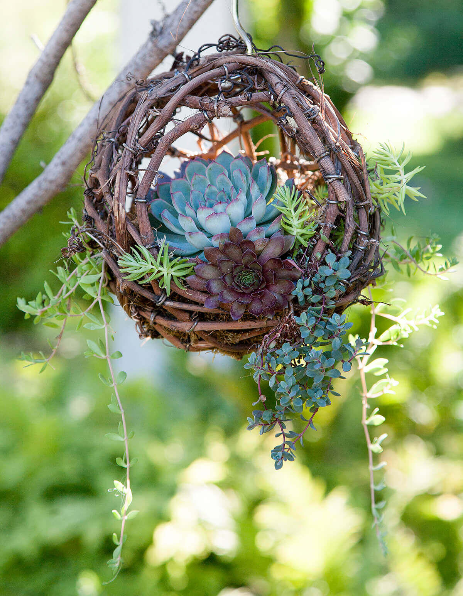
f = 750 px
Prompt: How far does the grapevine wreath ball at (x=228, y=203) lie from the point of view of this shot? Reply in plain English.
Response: It's about 63.0 cm away.

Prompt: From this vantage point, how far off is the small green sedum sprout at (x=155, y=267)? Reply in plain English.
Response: About 58.7 cm.

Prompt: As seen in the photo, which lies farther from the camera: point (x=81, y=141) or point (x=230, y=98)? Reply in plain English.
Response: Point (x=81, y=141), it's more distant.

